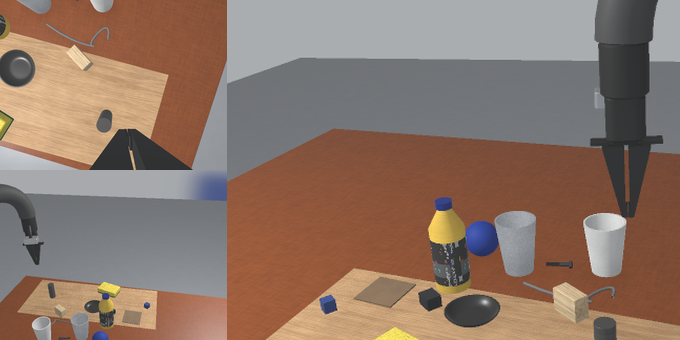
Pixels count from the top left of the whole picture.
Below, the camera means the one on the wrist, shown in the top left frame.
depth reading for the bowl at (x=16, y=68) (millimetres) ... 357
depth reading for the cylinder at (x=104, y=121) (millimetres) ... 283
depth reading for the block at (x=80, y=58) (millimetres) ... 316
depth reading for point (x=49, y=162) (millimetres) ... 1051
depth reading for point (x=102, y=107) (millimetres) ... 362
